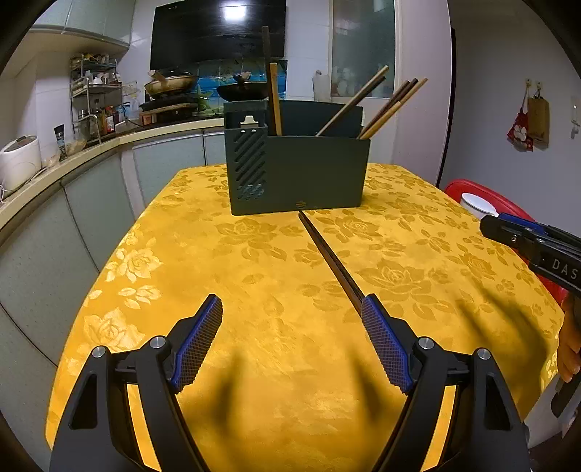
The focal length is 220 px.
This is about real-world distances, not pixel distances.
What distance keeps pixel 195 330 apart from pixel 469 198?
0.766 m

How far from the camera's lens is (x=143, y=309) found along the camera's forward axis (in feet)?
0.566

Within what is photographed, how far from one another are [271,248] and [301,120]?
0.194 metres

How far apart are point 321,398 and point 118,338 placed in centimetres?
17.5

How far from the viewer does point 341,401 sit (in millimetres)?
119

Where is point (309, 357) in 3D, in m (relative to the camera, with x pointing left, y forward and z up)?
(-0.014, 0.149, -0.086)

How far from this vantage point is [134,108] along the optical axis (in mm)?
995

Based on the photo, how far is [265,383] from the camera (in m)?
0.131

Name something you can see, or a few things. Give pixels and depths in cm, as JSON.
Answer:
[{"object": "dark green utensil holder", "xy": [312, 171], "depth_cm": 30.5}, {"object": "yellow floral tablecloth", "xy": [254, 254], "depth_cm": 24.9}]

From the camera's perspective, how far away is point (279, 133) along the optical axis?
26.7cm

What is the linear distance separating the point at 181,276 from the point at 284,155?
19.8 centimetres

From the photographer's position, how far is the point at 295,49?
3.577 feet

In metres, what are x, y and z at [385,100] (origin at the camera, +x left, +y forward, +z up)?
(-0.398, 0.737, 0.587)

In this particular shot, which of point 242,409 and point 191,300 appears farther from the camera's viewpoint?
point 191,300

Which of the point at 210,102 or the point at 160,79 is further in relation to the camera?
the point at 210,102

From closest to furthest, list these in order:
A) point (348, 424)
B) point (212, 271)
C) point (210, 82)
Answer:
point (348, 424)
point (212, 271)
point (210, 82)

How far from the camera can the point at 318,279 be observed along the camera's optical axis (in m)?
0.219

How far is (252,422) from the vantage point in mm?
106
